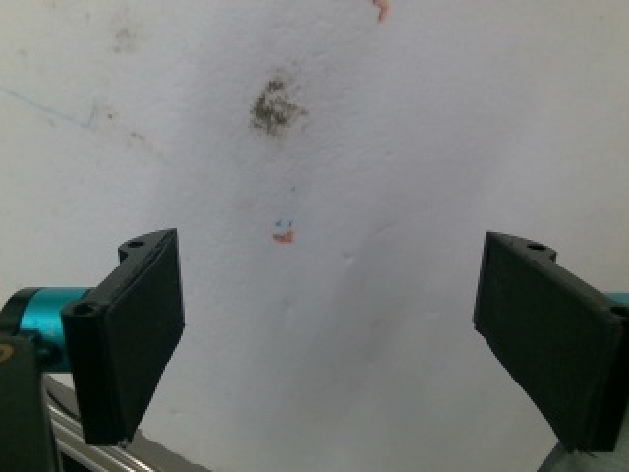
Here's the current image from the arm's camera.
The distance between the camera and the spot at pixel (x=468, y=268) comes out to 18.2 centimeters.
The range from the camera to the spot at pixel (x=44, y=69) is 19.5 centimeters.
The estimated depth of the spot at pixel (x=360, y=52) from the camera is 17.2 centimeters.
